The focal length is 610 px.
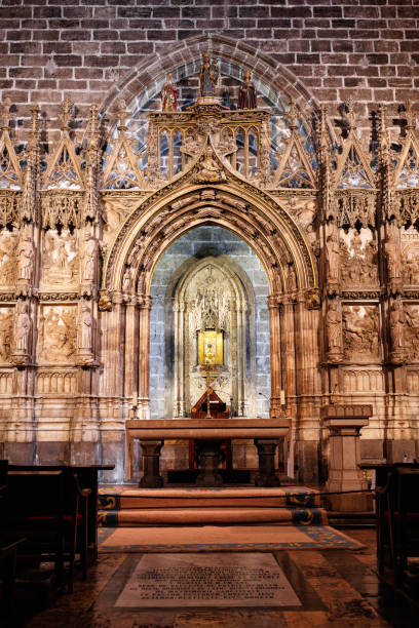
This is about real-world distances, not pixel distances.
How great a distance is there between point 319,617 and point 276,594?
610 mm

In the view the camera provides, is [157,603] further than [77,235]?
No

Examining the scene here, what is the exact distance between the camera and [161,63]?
602 inches

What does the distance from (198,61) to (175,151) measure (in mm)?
2327

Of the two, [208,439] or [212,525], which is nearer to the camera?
[212,525]

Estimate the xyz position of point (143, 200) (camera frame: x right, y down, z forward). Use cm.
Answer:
(-144, -247, 1333)

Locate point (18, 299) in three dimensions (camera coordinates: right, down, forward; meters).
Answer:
(-3.90, -0.30, 12.53)

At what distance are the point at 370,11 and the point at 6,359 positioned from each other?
12.1 m

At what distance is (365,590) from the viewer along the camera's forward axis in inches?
217

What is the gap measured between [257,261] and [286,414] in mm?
5466

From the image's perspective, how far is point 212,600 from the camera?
5.13 m

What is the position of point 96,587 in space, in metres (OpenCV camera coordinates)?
(-1.05, 2.53, 5.67)

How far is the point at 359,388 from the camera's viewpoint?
41.8 ft

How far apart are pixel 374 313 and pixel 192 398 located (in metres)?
5.57

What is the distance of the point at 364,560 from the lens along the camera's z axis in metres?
6.70

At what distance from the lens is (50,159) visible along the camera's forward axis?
1342 cm

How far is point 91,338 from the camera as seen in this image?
12.5 meters

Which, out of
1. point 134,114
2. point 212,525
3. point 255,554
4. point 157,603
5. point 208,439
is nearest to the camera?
point 157,603

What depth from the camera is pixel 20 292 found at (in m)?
12.5

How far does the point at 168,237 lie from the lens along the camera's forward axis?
14.0 m

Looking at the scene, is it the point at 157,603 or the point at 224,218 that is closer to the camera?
the point at 157,603

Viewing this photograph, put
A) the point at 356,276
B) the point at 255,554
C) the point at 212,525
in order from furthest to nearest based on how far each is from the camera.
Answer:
1. the point at 356,276
2. the point at 212,525
3. the point at 255,554

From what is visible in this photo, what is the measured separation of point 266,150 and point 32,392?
287 inches
